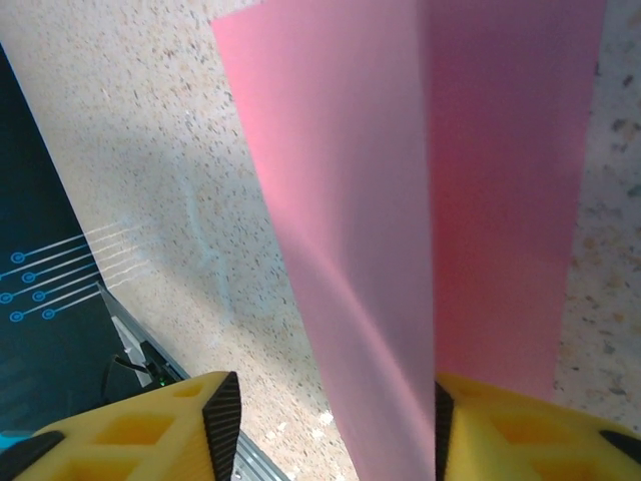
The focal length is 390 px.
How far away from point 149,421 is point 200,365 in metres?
0.333

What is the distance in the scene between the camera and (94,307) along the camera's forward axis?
2.318 ft

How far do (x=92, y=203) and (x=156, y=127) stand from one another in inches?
11.25

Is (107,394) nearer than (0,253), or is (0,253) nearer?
(107,394)

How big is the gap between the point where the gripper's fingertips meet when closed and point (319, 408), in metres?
0.140

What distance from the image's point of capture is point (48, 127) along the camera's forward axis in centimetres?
47.8

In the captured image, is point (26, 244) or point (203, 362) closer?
point (203, 362)

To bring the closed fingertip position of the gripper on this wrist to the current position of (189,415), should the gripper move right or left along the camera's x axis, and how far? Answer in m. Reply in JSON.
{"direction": "left", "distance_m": 0.025}

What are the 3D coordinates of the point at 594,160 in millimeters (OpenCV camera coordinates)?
(55, -17, 79)

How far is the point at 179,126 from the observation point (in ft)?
0.692

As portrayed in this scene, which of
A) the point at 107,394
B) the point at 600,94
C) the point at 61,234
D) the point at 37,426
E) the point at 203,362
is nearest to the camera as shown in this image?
the point at 600,94

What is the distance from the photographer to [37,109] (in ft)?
1.574

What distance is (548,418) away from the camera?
0.067 metres

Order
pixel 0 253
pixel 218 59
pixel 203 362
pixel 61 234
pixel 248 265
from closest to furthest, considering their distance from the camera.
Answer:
1. pixel 218 59
2. pixel 248 265
3. pixel 203 362
4. pixel 0 253
5. pixel 61 234

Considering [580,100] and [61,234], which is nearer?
[580,100]

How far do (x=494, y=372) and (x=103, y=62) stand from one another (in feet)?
0.943

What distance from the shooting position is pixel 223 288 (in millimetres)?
256

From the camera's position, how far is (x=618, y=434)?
62 mm

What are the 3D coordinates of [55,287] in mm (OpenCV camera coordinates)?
(-451, 72, 657)

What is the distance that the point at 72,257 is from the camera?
0.662 meters

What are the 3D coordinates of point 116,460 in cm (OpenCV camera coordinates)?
(-3.1, 3.2, 5.8)

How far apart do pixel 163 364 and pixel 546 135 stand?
526 millimetres

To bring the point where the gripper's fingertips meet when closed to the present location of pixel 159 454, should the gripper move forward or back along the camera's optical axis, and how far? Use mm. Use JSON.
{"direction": "back", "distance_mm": 35}

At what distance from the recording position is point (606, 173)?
7.8 cm

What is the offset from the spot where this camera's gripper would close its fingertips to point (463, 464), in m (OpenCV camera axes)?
(0.022, 0.002, -0.028)

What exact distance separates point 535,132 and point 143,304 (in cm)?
47.5

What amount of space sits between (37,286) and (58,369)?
16.3 centimetres
